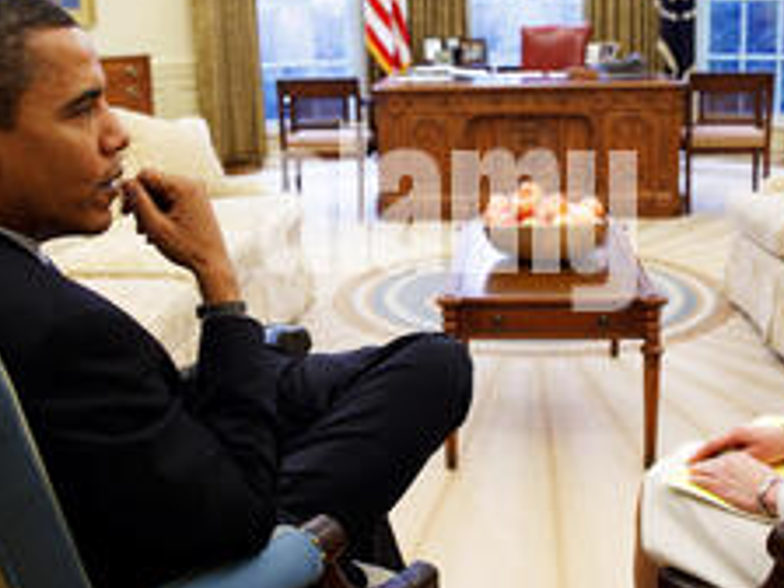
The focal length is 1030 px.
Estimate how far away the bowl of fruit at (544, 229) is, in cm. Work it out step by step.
Endpoints: (483, 212), (605, 243)
Actual size: about 39.4 cm
Size in the image = sqrt((605 - 483)^2 + (243 - 212)^2) = 126 px
Distance from the camera = focal length * actual size / size in the image = 1030 * 39.4 / 126 = 322.1 cm
